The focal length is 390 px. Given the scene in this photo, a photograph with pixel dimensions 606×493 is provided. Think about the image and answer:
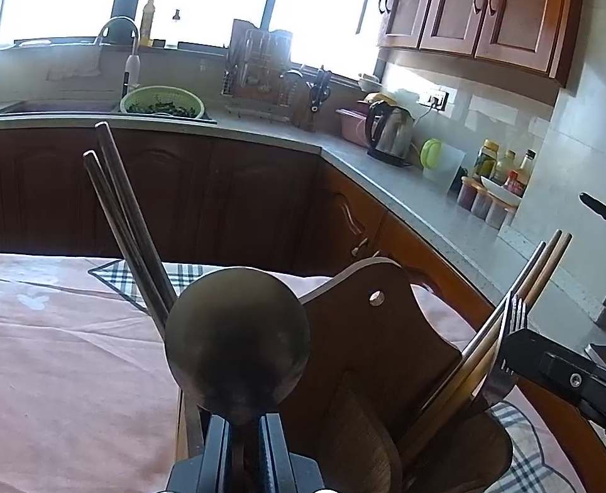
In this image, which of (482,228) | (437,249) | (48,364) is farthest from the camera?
(482,228)

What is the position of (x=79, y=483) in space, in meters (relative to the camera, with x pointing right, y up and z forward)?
(-0.139, -0.145, 0.181)

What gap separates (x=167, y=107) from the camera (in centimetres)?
134.0

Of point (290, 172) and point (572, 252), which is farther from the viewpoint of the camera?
point (290, 172)

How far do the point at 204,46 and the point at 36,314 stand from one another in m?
1.558

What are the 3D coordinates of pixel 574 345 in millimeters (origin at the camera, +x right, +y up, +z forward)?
(442, -126, 500)

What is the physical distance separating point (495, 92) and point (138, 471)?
155.5 cm

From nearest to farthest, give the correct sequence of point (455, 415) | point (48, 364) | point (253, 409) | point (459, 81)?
point (253, 409), point (455, 415), point (48, 364), point (459, 81)

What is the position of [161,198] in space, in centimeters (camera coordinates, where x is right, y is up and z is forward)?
(-44.6, 16.8, 119.8)

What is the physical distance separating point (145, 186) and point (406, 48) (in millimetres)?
1097

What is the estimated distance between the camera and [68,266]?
0.386 meters

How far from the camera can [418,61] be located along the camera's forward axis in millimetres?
1617

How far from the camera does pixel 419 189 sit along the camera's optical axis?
1.116 metres

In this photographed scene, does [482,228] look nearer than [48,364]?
No

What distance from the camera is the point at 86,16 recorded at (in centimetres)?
137.6

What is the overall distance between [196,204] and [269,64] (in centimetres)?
70.4

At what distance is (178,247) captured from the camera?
4.247ft

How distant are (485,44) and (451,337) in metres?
0.953

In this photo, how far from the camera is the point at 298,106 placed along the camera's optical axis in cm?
161.0

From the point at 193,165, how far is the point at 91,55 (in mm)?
779

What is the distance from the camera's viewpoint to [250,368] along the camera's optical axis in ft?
0.280

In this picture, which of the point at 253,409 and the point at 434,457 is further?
the point at 434,457

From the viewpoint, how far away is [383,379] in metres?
0.169
